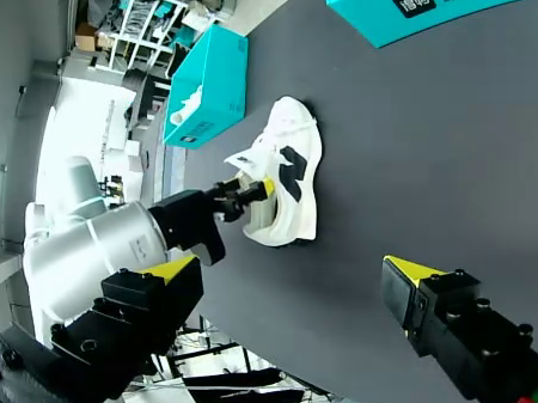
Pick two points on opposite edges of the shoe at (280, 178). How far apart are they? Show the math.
Physical size: about 22.0 cm
Edges: (267, 123), (295, 239)
Size in pixels = sqrt((295 - 267)^2 + (239 - 123)^2) = 119 px
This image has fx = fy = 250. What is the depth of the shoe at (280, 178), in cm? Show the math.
Distance from the camera = focal length * physical size / size in pixels = 250 * 22.0 / 119 = 46.2 cm
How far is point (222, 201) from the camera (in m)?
0.330
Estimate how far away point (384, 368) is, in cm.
29.9
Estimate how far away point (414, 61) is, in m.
0.340
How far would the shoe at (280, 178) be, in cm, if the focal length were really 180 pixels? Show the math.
Distance from the camera = focal length * physical size / size in pixels = 180 * 22.0 / 119 = 33.3 cm
